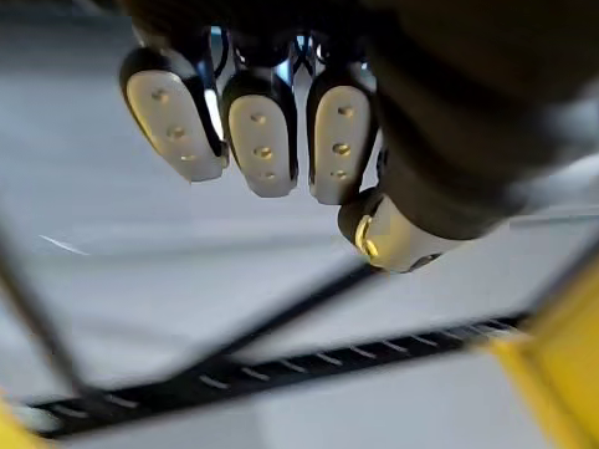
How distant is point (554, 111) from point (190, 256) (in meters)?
0.333

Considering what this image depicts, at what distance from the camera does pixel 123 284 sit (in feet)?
1.132

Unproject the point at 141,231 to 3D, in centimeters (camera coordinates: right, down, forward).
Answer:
(-12.8, 0.6, 31.1)

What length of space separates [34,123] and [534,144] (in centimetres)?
25.3

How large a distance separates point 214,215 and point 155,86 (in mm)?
248

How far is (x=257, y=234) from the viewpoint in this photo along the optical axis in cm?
36.2

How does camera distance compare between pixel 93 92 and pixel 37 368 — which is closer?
pixel 93 92

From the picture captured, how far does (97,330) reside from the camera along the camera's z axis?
0.373 m

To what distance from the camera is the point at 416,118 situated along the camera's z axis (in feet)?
0.211

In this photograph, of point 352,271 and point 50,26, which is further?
point 352,271

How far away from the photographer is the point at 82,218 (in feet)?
0.927

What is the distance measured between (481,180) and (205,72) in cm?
6.6

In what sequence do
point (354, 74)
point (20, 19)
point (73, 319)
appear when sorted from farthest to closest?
point (73, 319) → point (20, 19) → point (354, 74)

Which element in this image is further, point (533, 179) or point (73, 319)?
point (73, 319)

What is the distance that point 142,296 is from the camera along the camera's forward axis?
364 millimetres

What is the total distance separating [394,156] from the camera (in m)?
0.075

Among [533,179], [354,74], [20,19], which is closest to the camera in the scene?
[533,179]

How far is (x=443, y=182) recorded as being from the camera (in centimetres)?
7.0

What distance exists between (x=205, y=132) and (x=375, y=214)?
5.0 cm

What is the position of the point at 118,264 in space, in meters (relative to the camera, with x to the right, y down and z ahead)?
(-0.154, 0.034, 0.328)

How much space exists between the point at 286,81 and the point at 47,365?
16.57 inches

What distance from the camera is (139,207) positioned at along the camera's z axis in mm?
295

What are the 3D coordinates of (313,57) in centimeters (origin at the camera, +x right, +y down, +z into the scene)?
(0.4, -4.1, 9.4)
